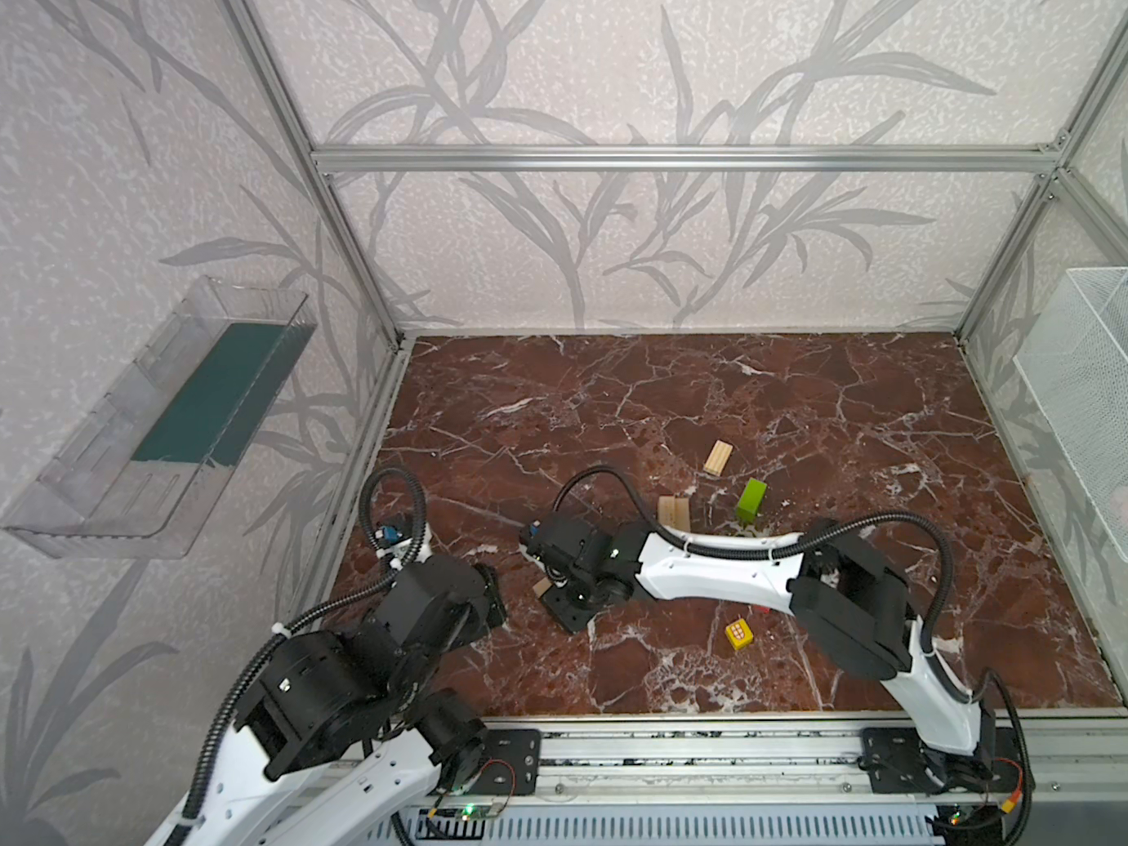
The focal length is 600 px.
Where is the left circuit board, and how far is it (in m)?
(468, 812), 0.722 m
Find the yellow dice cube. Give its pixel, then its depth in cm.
(737, 632), 84.1 cm
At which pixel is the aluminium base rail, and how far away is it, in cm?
(786, 758), 76.8 cm
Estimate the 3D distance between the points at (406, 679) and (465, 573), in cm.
9.1
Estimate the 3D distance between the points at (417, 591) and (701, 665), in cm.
49.2
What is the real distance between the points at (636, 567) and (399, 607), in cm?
23.4
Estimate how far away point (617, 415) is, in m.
1.111
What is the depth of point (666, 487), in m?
1.014
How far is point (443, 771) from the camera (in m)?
0.631
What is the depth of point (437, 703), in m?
0.674
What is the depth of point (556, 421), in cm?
109.9
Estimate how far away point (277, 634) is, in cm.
46.5
